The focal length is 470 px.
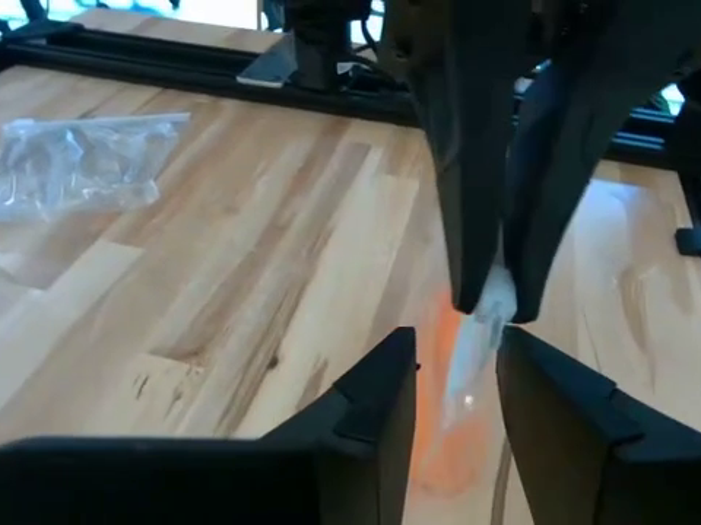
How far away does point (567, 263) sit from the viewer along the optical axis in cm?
33.8

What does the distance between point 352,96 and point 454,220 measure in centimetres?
40.9

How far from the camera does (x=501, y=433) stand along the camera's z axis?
0.827 feet

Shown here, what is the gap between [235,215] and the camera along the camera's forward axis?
0.388 m

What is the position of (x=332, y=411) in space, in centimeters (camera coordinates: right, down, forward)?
(-0.2, 2.1, 6.7)

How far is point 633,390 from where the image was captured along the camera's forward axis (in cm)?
26.5

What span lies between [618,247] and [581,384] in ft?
1.081

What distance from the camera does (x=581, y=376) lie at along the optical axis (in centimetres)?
7.3

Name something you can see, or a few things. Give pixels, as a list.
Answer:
- bandage [453, 394]

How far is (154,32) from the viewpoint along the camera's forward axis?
24.89 inches

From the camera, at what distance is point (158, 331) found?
1.021 feet

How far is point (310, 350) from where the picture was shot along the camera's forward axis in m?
0.296

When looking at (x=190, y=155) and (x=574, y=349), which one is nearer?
(x=574, y=349)

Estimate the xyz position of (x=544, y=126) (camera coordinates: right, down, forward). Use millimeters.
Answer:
(45, -32, 107)

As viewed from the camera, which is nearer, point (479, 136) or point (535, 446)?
point (535, 446)

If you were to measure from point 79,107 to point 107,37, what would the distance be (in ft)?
0.475

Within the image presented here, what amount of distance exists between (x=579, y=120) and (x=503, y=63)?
21 mm

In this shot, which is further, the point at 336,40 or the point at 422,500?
the point at 336,40
